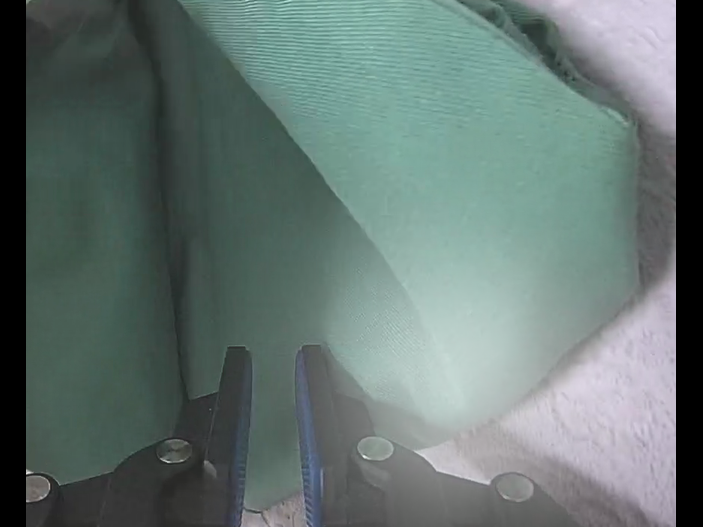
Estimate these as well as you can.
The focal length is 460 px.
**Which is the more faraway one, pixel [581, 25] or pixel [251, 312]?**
The farther one is pixel [251, 312].

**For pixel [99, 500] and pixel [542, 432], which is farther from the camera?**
Pixel [542, 432] is further.

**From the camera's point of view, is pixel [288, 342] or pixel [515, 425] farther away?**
Pixel [288, 342] is further away.

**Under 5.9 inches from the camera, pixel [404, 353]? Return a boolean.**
True

